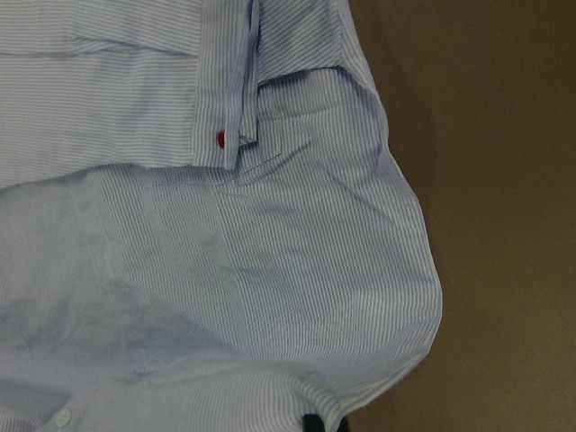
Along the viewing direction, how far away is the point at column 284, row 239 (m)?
approx. 0.302 m
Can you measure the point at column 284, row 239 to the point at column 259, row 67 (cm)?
approx. 12.0 cm
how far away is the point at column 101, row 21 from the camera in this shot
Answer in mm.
approx. 300 mm
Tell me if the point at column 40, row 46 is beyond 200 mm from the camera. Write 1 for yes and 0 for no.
1
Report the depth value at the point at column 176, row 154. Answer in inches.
approx. 12.2 in
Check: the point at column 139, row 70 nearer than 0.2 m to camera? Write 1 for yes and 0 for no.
0
